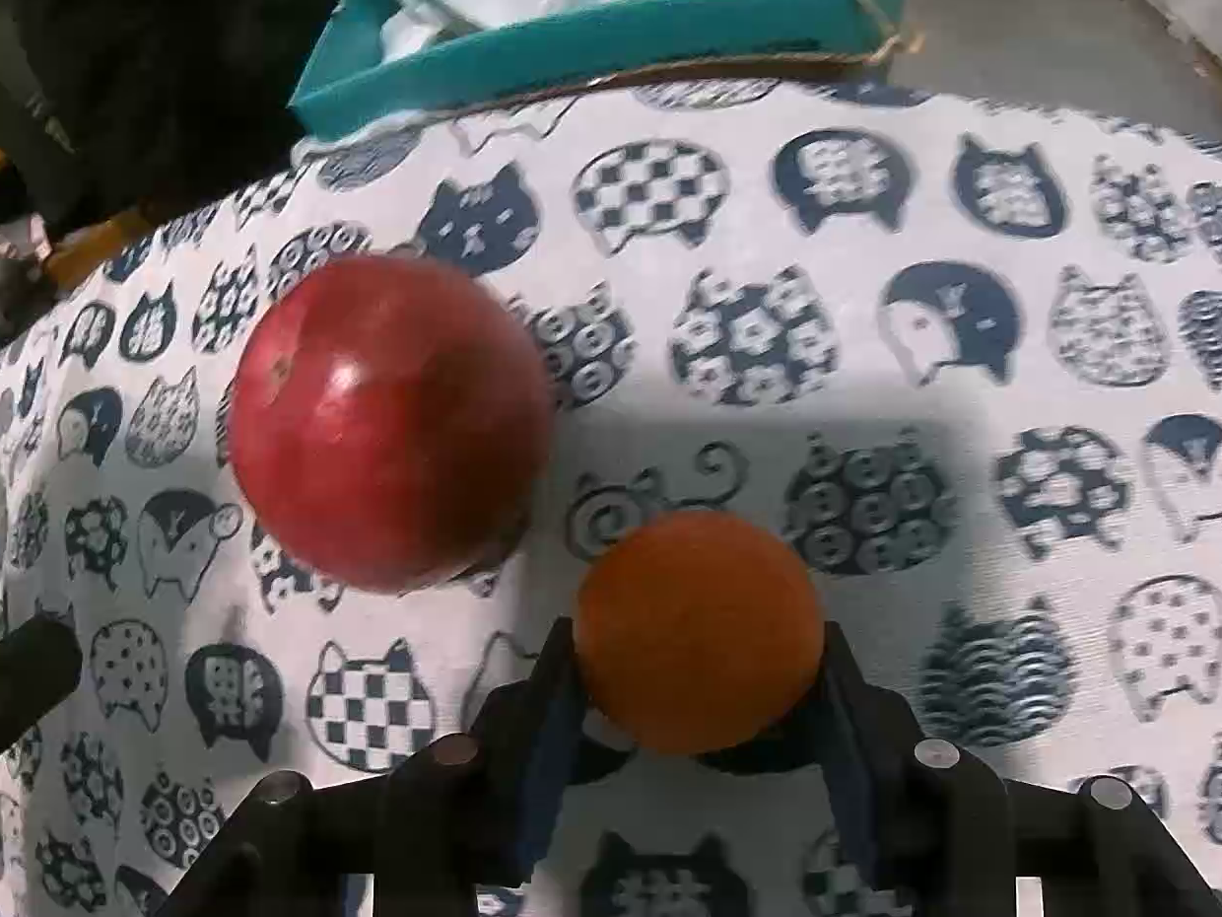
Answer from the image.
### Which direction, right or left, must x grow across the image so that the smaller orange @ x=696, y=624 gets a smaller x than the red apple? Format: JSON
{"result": "left"}

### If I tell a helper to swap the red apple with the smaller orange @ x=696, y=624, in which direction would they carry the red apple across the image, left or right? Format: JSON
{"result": "right"}

